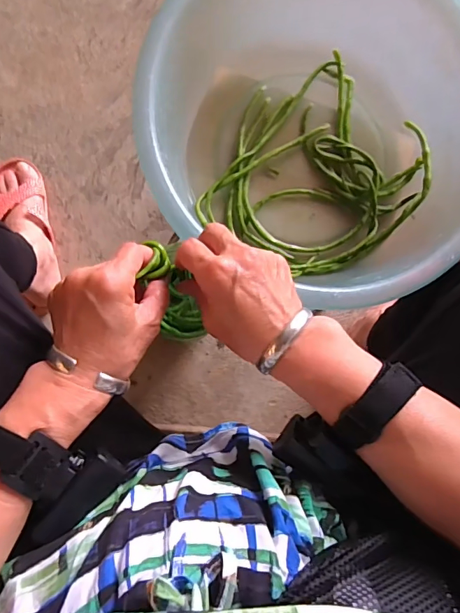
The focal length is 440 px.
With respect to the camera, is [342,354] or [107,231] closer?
[342,354]

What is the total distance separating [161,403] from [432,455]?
492 mm

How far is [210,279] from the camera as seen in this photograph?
0.308 m

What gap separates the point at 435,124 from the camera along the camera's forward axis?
49.3cm

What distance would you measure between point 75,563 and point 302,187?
1.385 feet

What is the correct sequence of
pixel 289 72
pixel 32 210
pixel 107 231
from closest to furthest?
pixel 289 72 < pixel 32 210 < pixel 107 231

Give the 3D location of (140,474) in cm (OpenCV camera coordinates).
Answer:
(-6.6, 12.5, 32.2)

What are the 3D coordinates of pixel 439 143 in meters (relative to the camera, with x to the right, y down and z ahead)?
(0.228, -0.177, 0.489)

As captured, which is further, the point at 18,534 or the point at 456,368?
the point at 456,368

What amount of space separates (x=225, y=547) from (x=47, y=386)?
0.506 ft

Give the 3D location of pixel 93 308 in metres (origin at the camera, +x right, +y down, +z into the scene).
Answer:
(-0.091, 0.001, 0.293)

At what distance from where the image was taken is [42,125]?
0.722 metres

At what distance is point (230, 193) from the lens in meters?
0.494

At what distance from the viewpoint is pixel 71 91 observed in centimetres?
73.1

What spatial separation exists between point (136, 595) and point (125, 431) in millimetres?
153

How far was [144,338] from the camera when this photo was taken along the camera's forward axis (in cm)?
31.8

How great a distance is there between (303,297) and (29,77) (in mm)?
624

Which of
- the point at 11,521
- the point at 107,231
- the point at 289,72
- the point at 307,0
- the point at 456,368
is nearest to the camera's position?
the point at 11,521

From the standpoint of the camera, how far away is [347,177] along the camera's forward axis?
19.80 inches

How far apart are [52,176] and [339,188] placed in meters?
0.466

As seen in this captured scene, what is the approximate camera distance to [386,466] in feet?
0.956

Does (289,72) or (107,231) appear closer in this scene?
(289,72)

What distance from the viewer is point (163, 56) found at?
394 millimetres
